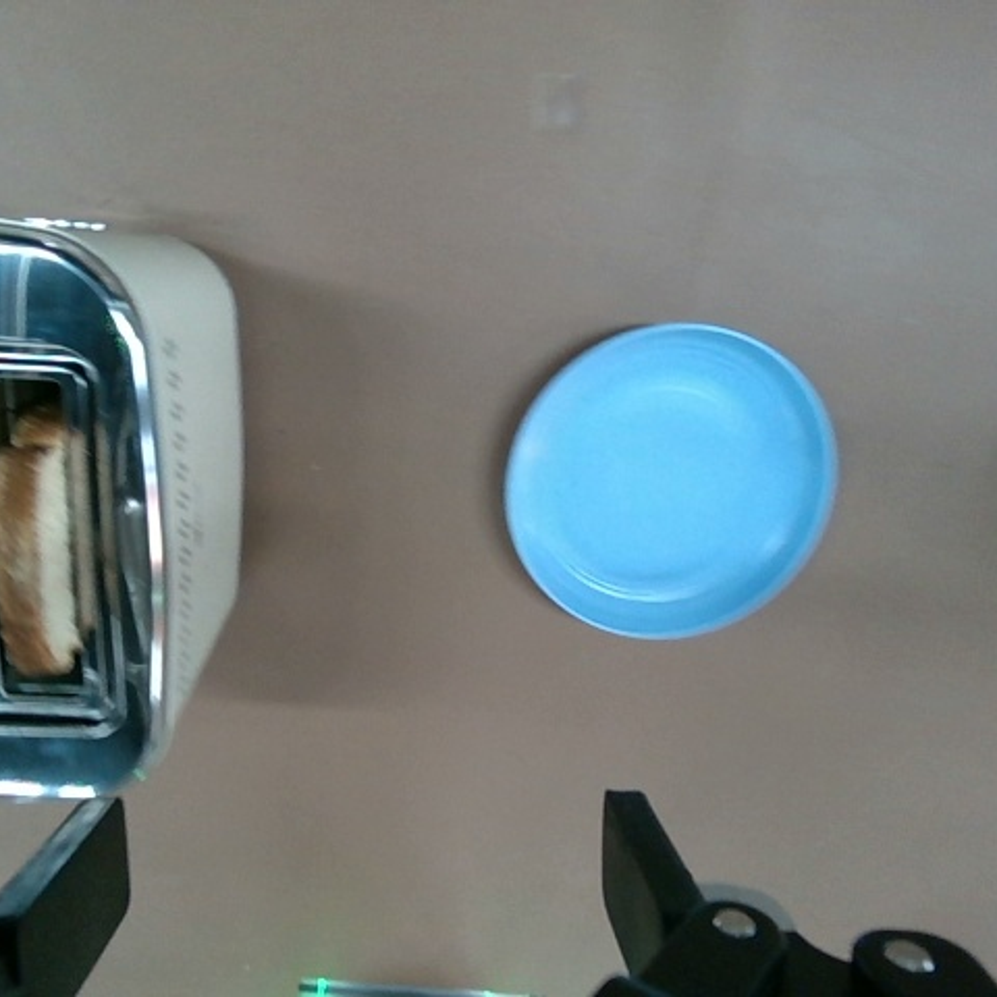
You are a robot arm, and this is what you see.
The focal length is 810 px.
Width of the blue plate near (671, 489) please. 20.2 cm.
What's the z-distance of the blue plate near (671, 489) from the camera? 50.4 cm.
